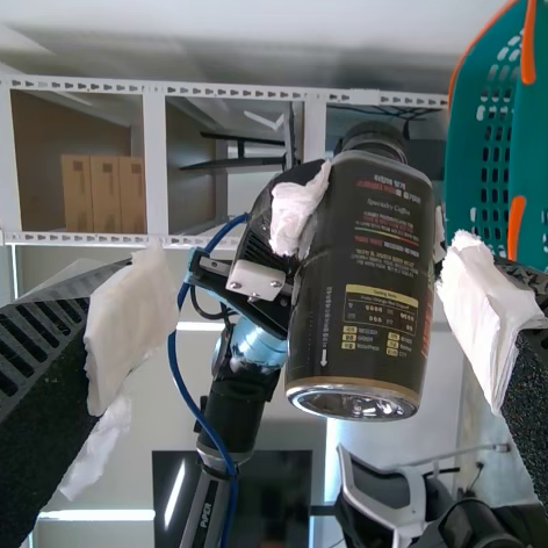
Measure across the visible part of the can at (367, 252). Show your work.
Physical size ≈ 13.2 cm
Opposite edges: (349, 418), (379, 155)
Size in the image = √((379 − 349)² + (418 − 155)²) = 265 px
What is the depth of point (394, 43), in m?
1.03
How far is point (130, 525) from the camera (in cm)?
276.9
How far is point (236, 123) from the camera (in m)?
1.58
